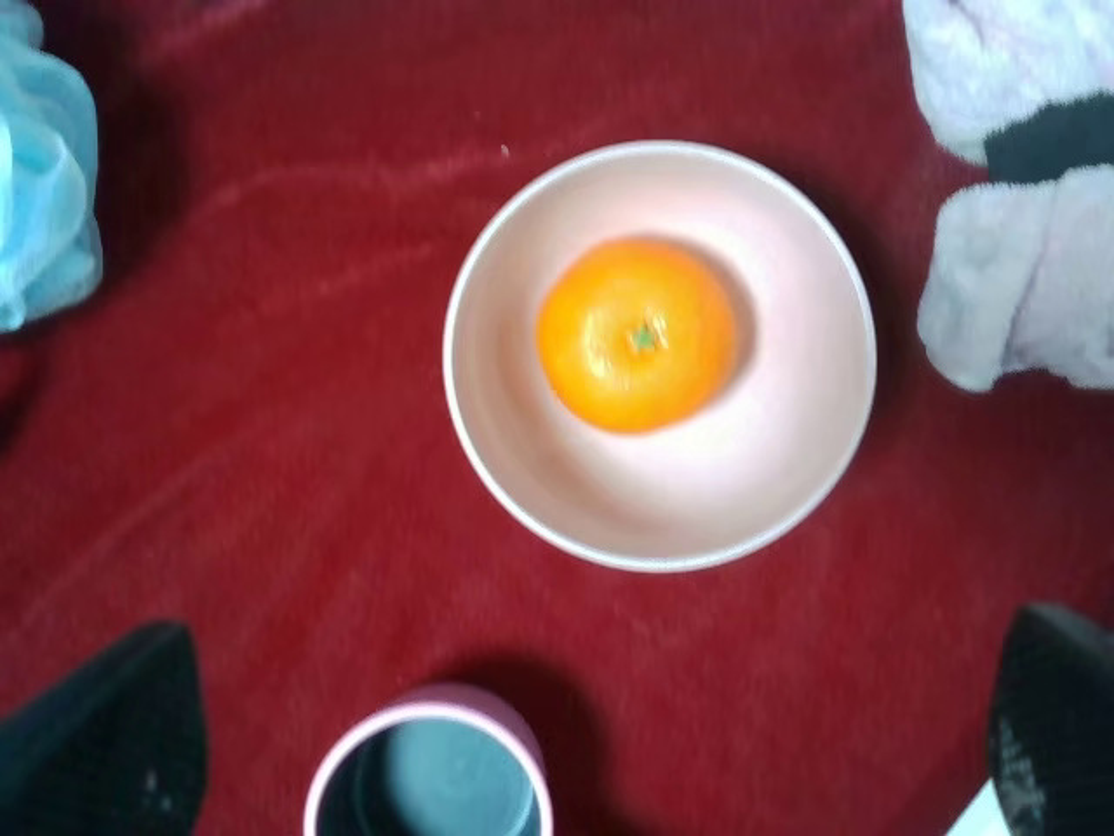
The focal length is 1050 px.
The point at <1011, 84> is 5.6 cm above the tabletop.
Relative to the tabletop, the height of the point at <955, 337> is 4.7 cm.
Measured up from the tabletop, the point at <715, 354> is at 4.5 cm.
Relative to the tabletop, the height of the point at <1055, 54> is 6.4 cm.
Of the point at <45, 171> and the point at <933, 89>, the point at <45, 171> is higher.
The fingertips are 30.9 cm off the tabletop.
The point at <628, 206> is 2.8 cm above the tabletop.
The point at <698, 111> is 0.0 cm above the tabletop.
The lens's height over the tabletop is 43.2 cm.
